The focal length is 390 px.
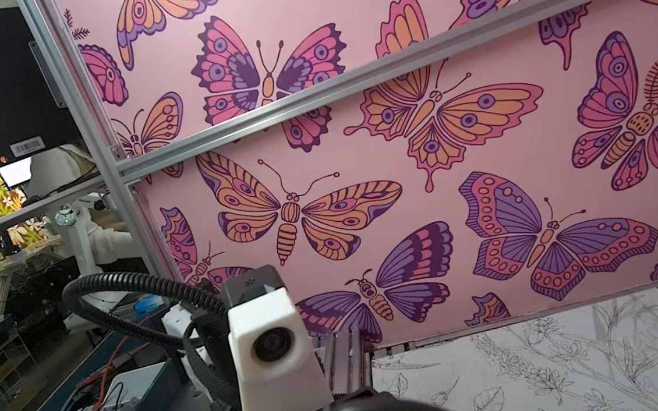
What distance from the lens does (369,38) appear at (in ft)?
1.850

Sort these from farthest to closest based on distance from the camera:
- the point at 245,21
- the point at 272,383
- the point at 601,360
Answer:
the point at 245,21
the point at 601,360
the point at 272,383

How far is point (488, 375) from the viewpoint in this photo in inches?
20.46

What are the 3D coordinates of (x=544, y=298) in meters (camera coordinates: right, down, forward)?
(0.347, 0.143, 0.658)

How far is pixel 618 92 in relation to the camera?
1.840 ft

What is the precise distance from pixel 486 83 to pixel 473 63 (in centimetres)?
3.2

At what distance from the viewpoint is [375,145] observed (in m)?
0.604

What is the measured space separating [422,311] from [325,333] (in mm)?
176

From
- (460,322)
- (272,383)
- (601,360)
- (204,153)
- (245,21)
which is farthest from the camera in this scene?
(460,322)

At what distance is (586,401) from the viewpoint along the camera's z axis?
17.47 inches

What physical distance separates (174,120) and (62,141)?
27.4 centimetres

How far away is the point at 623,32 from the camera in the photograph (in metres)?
0.539

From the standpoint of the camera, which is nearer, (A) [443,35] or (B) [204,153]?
(A) [443,35]

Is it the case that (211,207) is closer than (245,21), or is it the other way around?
(245,21)

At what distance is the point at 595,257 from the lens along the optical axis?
24.83 inches

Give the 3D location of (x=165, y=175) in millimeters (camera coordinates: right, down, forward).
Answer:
(-275, -46, 643)

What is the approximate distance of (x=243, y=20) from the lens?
56.9 centimetres

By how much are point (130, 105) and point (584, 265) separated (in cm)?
75.4

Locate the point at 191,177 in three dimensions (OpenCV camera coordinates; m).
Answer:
(-0.229, -0.043, 0.640)

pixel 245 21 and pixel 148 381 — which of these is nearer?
pixel 245 21

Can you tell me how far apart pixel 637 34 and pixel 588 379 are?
16.35 inches

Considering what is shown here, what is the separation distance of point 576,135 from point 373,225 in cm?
31.0

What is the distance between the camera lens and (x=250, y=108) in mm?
603
